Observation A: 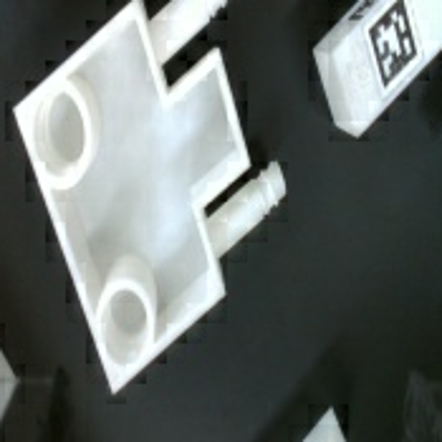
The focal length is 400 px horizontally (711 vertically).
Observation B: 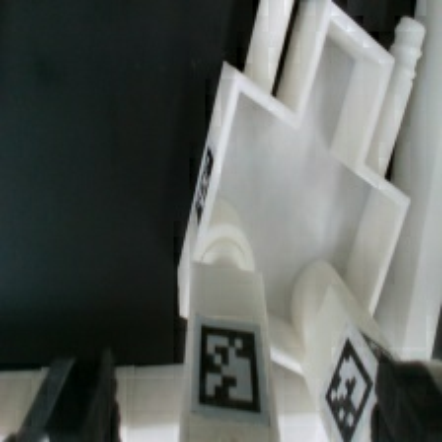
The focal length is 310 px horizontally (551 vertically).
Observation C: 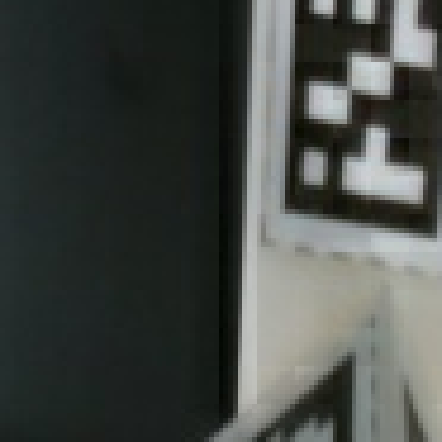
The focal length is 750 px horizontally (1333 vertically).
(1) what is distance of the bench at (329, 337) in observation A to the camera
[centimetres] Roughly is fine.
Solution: ~26 cm
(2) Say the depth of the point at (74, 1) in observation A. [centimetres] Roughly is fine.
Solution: ~22 cm
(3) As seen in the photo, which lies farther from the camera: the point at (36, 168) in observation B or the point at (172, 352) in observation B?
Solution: The point at (172, 352) in observation B
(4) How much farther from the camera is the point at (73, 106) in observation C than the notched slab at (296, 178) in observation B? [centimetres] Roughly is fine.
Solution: 4 cm
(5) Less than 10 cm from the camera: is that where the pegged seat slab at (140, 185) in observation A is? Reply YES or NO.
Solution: NO
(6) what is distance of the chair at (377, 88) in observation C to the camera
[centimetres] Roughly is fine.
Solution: ~9 cm
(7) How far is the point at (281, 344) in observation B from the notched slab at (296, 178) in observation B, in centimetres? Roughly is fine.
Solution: ~5 cm
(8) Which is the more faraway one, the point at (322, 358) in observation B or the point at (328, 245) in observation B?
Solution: The point at (328, 245) in observation B
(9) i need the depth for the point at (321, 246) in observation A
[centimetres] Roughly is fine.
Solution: ~25 cm
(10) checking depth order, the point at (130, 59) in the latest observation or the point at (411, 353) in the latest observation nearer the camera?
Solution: The point at (411, 353) in the latest observation
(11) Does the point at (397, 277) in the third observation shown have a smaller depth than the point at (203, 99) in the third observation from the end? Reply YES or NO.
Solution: YES
